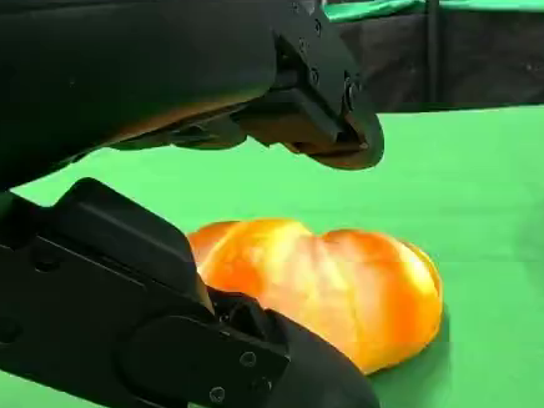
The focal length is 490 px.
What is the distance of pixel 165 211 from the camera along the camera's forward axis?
1.168 feet

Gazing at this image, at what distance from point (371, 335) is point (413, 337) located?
0.017m

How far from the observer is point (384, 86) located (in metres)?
0.949

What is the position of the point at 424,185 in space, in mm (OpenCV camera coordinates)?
(103, -12, 328)

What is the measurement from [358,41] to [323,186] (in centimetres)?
65.6

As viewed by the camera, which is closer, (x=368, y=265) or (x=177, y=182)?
(x=368, y=265)

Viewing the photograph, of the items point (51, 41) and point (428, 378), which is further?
point (428, 378)

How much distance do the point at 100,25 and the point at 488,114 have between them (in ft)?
1.591

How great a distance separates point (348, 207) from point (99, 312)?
0.803 ft

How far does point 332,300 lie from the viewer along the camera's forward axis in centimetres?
14.6

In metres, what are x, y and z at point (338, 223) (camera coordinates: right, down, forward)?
(0.039, 0.012, 0.290)

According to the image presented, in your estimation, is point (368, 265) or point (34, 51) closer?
point (34, 51)

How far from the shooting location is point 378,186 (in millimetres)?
339

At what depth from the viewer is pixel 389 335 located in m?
0.151

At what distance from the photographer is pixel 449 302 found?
200 millimetres

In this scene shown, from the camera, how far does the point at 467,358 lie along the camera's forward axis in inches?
6.60

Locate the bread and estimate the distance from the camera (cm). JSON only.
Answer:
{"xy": [330, 290], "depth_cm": 14.7}

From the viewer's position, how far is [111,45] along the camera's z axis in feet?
0.218
